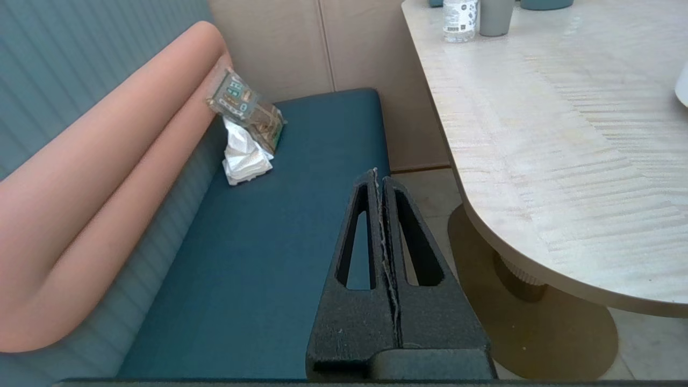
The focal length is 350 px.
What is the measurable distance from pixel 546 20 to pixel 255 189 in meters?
0.881

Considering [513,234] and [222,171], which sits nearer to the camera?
[513,234]

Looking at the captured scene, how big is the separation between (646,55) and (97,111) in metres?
1.018

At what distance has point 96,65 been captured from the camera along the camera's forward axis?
0.695 m

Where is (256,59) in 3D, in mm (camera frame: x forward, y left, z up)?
(1477, 376, 583)

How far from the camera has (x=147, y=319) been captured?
750 mm

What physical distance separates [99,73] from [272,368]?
671 mm

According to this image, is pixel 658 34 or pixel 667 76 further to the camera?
pixel 658 34

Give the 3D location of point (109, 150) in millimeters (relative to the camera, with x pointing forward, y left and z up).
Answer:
(667, 455, 88)

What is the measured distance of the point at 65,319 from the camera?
542mm

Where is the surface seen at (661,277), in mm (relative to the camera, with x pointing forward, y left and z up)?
(288, -263, -68)

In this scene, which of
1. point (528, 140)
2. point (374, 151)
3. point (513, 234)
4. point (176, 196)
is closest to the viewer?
point (513, 234)

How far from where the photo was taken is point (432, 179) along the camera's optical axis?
5.660ft

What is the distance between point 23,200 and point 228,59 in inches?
36.02

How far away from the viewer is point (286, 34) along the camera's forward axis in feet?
4.619

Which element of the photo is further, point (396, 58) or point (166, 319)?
point (396, 58)

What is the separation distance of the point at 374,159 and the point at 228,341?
64.8cm

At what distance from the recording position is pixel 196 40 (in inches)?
42.51

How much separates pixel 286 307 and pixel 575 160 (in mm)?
562

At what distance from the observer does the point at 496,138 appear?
0.479 meters

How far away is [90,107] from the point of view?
67.0 cm

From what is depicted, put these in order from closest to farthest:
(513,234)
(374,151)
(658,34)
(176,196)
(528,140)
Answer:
(513,234)
(528,140)
(658,34)
(176,196)
(374,151)

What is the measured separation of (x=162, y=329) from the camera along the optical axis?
723 millimetres
